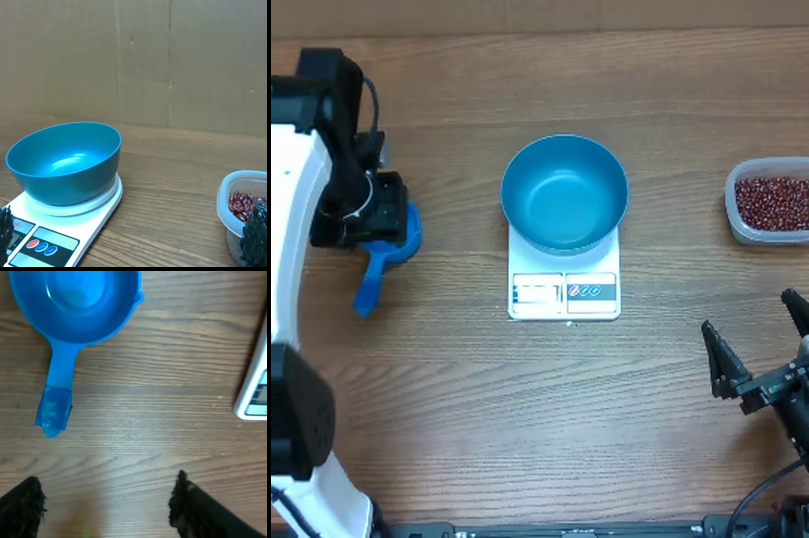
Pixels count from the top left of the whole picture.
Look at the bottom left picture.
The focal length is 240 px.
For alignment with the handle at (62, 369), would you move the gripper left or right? left
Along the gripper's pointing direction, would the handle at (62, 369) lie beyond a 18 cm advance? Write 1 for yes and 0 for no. 0
